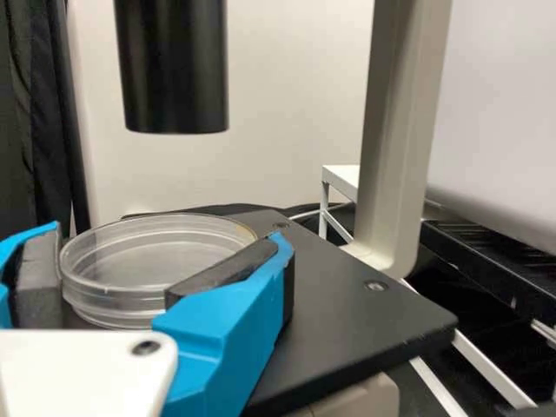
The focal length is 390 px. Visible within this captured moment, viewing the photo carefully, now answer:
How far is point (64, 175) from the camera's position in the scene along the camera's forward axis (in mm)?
811

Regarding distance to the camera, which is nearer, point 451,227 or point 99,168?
point 451,227

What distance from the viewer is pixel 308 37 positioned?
2.844 ft

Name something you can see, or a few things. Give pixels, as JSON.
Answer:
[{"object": "petri dish", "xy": [155, 261]}, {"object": "microscope stage", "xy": [348, 322]}]

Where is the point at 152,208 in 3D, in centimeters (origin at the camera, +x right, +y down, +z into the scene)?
(-28.6, 0.8, 91.4)

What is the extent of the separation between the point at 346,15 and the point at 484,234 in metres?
0.695

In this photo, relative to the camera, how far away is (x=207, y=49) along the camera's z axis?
0.145 meters

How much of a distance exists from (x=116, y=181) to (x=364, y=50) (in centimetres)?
63.6

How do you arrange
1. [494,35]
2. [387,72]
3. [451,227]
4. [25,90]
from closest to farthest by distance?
[387,72] → [494,35] → [451,227] → [25,90]

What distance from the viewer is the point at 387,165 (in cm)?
23.2

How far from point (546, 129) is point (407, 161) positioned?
0.347 feet

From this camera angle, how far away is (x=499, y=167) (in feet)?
0.939

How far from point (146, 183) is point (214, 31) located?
0.794 m

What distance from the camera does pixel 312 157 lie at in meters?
0.956

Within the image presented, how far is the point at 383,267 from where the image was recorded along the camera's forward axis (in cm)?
24.1

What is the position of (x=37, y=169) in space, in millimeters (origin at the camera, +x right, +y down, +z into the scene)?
(-480, -72, 796)

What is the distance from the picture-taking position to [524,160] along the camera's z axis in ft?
0.875
